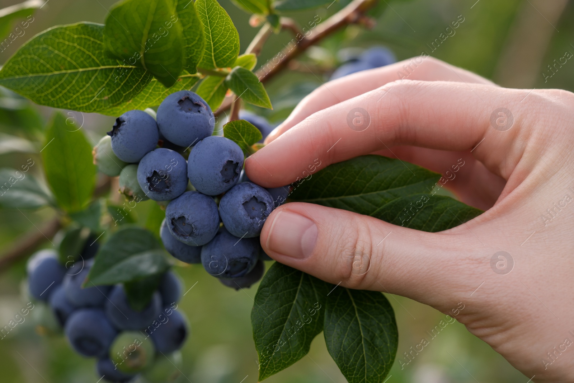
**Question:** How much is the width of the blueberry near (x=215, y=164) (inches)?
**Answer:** 0.6 inches.

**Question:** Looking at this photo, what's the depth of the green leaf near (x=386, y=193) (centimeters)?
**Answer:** 15.6 centimeters.

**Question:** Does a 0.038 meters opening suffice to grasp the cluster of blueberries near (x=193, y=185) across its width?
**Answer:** No.

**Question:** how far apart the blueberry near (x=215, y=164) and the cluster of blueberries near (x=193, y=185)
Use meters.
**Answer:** 0.010 meters.

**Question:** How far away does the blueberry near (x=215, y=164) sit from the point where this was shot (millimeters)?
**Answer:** 137 millimeters.

